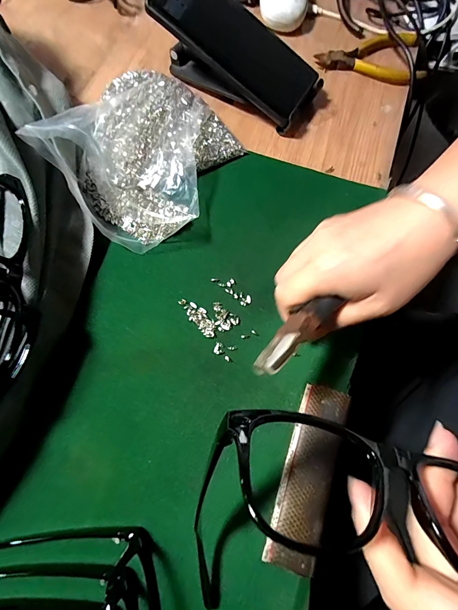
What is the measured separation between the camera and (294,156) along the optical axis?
33.0 centimetres

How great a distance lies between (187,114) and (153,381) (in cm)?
24.6

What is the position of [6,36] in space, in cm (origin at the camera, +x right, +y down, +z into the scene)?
(-19.6, -23.6, 29.1)

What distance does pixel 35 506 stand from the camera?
223 mm

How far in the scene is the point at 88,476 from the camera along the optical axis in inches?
9.12

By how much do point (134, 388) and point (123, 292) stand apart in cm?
8.0

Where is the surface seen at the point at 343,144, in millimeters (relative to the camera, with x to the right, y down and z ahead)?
(117, -164, 339)

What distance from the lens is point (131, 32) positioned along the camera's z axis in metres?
0.388

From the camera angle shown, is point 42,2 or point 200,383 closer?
point 200,383

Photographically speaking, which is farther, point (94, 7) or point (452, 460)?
point (94, 7)

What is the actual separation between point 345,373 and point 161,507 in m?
0.164

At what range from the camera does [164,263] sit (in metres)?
0.288

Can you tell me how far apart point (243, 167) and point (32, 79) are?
0.197 m

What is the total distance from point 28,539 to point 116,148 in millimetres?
312

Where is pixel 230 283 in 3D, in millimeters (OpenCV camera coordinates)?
(2, -18, 281)

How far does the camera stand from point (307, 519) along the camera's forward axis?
220mm

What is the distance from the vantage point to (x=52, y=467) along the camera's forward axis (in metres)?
0.233

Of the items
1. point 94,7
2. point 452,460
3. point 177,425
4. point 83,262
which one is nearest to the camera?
point 452,460

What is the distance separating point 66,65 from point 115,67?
54 millimetres

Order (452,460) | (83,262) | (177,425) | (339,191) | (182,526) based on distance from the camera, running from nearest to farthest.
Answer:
(452,460) < (182,526) < (177,425) < (83,262) < (339,191)

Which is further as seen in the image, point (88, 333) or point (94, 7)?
point (94, 7)

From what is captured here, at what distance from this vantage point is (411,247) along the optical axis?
0.179 m

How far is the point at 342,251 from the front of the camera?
18.8cm
